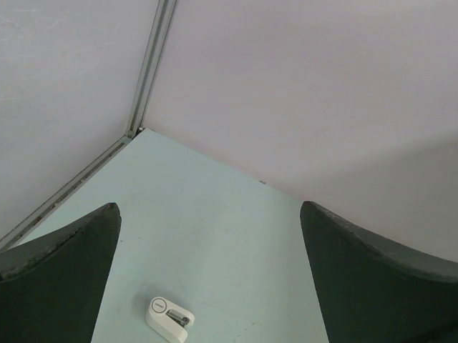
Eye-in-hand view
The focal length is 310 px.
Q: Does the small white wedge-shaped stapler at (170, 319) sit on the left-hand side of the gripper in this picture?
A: Yes.
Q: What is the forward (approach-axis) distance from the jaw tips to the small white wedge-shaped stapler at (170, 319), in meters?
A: Roughly 0.027 m.
